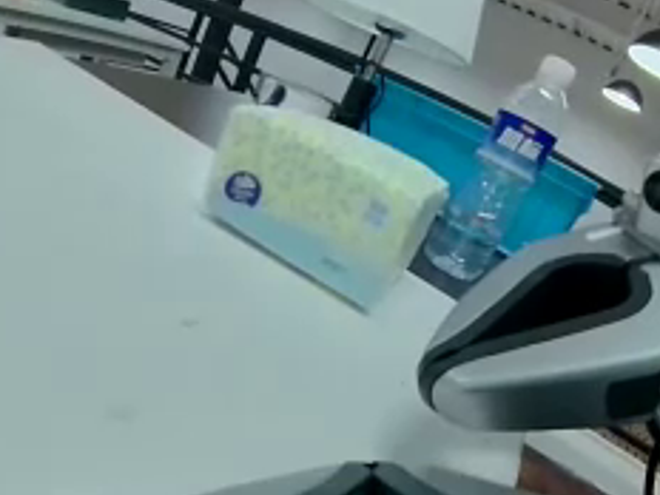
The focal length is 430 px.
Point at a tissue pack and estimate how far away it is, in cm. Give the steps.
Location: (308, 189)
Edges: (222, 134), (415, 250)
Size in pixels = √((415 - 222)² + (250 - 134)²) = 225 px
Physical size ≈ 14.0 cm
Depth = focal length · physical size / size in pixels = 430 · 14.0 / 225 = 26.8 cm
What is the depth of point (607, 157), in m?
4.259
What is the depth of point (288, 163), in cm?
25.1
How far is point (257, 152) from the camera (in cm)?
25.5
